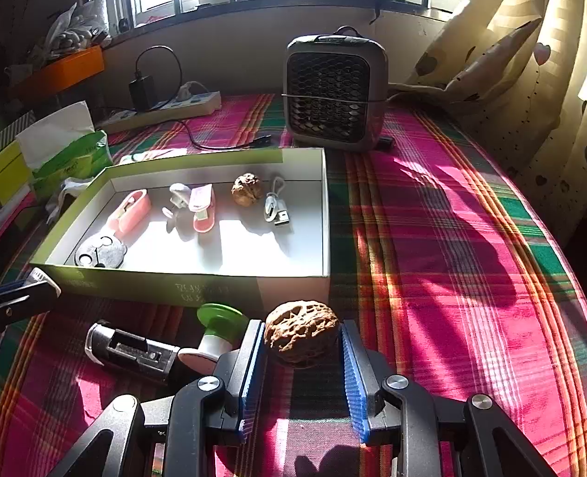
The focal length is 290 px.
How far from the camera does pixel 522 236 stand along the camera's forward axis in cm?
20.7

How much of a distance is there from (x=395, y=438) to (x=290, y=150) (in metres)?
0.232

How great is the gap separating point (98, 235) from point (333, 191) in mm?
212

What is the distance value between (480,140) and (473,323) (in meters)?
0.631

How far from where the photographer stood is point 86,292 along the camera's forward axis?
0.572 feet

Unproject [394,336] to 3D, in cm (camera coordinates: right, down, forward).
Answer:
(5.9, 5.7, 15.2)

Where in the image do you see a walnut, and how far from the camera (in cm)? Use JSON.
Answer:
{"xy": [302, 333], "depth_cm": 10.0}

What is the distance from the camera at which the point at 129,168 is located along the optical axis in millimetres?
265

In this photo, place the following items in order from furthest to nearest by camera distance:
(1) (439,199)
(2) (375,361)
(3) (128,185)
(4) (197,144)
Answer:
1. (4) (197,144)
2. (3) (128,185)
3. (1) (439,199)
4. (2) (375,361)

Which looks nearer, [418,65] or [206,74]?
[418,65]

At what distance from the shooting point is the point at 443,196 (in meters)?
0.252

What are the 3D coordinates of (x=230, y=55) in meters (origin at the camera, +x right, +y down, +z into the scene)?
(-0.140, -0.409, 0.531)

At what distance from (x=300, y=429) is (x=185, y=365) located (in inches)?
2.69

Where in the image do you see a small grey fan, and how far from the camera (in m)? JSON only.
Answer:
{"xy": [334, 92], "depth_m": 0.268}

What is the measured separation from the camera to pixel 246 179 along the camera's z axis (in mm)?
231

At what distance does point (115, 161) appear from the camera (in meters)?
0.356

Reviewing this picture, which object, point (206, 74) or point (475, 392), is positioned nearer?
point (475, 392)

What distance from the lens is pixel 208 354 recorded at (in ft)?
0.388

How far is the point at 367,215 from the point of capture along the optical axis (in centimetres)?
23.1
